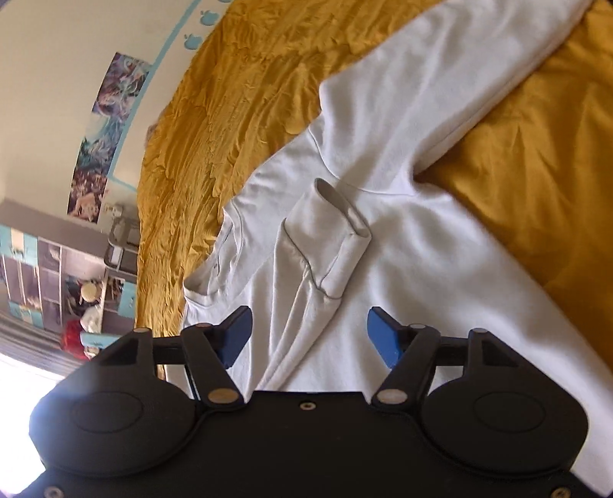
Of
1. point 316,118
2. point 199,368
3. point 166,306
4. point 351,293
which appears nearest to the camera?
point 199,368

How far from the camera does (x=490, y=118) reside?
128 millimetres

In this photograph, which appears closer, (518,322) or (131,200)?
(518,322)

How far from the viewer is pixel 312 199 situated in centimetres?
24.8

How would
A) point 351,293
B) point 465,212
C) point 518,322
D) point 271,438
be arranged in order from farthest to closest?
point 351,293
point 465,212
point 518,322
point 271,438

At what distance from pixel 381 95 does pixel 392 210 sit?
11.5 centimetres

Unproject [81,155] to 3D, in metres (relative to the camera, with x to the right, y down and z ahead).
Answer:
(-1.451, -0.586, 1.329)

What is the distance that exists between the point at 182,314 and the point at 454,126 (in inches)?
19.13

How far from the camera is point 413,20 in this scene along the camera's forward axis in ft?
0.68

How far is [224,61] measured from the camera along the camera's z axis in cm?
101.9

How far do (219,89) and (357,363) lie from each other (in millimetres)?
1212

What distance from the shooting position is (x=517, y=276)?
0.10m

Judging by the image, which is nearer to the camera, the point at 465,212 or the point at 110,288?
the point at 465,212

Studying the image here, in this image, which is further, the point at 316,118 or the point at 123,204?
the point at 123,204

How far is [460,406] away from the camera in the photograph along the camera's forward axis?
48 mm

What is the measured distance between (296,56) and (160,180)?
0.99m

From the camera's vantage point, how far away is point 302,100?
349 mm

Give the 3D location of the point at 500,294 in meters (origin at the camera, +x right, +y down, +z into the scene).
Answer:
(0.085, 0.021, 0.103)

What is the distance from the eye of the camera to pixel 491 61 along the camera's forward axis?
0.13 metres

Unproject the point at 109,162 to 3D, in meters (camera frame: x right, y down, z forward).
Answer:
(-1.254, -0.530, 1.430)

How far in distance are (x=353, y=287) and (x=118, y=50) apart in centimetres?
178.9

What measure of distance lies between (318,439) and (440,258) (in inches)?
4.79

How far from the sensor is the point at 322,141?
0.905ft
